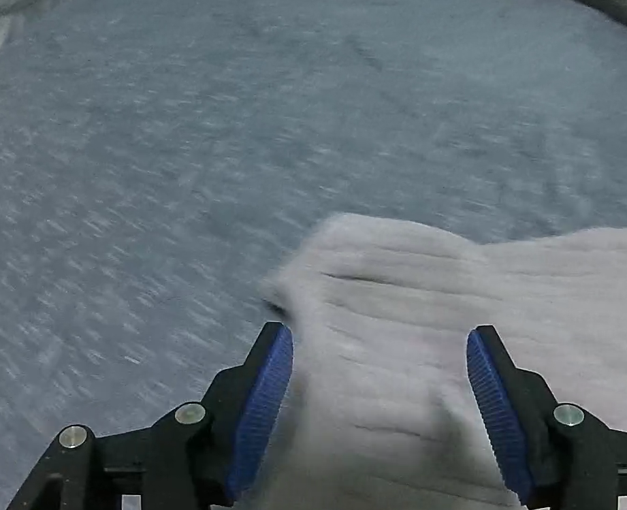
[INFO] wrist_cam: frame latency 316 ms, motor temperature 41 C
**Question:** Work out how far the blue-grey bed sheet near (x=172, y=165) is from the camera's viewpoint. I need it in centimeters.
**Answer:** Looking through the camera, the blue-grey bed sheet near (x=172, y=165) is about 28.0 cm away.

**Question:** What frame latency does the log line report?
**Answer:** The log line reports a frame latency of 316 ms.

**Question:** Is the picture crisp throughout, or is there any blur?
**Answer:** It isn't crisp throughout, as the background surface shows streaky motion blur.

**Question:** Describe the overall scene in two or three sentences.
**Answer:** A pale, soft-looking piece of fabric lies on a blue-grey surface with lighter flecks. Two black gripper fingers with ribbed blue pads reach in from the bottom of the view, one on each side.

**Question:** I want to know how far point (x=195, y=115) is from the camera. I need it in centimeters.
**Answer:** In this image, the depth of point (x=195, y=115) is roughly 30.8 cm.

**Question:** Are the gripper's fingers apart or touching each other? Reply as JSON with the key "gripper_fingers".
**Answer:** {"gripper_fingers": "apart"}

